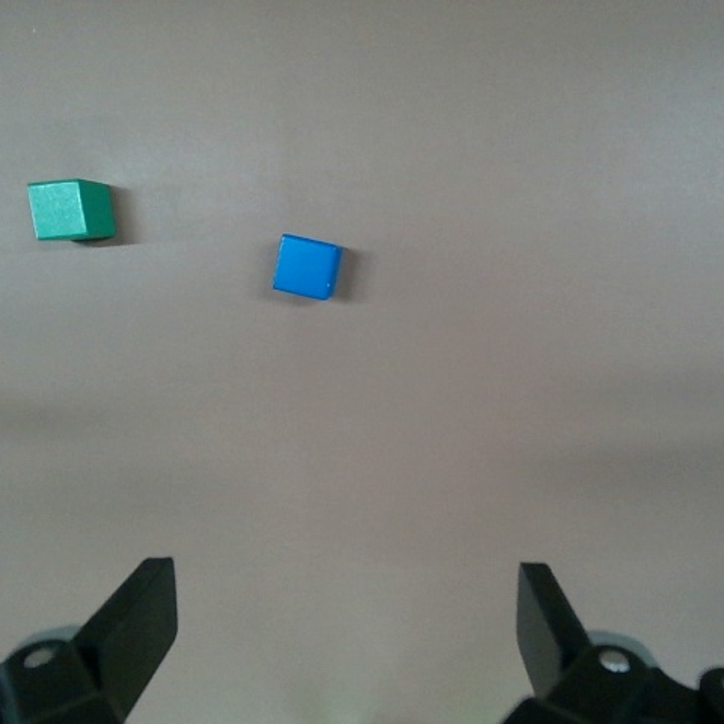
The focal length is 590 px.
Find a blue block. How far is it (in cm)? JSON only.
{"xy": [308, 263], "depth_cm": 51.5}
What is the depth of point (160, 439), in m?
0.600
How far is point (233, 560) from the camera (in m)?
0.621
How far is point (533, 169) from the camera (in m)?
0.533
